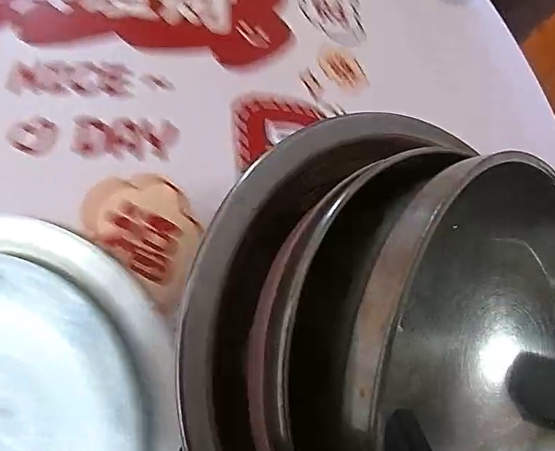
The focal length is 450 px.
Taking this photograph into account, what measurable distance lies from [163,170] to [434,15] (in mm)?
502

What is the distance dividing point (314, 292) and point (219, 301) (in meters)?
0.021

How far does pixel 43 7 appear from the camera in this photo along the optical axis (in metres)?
0.329

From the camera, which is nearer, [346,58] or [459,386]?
[459,386]

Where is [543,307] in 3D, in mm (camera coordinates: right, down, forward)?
(91, 24, 132)

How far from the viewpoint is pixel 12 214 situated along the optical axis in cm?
24.5

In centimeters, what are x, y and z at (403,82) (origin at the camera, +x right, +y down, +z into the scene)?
(13.2, -15.9, 45.9)

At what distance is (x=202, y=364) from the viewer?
8.9cm

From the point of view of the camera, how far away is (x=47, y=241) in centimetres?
23.0

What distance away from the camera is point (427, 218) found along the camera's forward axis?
89 mm

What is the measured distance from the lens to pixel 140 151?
0.981 feet

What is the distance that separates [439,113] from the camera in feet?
1.514

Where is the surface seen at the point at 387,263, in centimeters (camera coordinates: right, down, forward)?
(2.2, 0.7, 8.8)

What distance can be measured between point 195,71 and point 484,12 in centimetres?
62.2

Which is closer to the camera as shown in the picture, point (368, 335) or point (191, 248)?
point (368, 335)

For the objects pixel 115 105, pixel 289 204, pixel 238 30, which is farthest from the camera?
pixel 238 30

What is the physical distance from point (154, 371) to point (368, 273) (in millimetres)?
169

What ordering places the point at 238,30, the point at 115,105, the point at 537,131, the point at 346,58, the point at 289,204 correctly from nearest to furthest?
the point at 289,204
the point at 115,105
the point at 238,30
the point at 346,58
the point at 537,131

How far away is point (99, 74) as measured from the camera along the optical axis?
1.037 feet

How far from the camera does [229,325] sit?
9.4 cm

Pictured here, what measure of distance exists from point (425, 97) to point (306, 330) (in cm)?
43.8

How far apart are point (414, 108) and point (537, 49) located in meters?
2.074
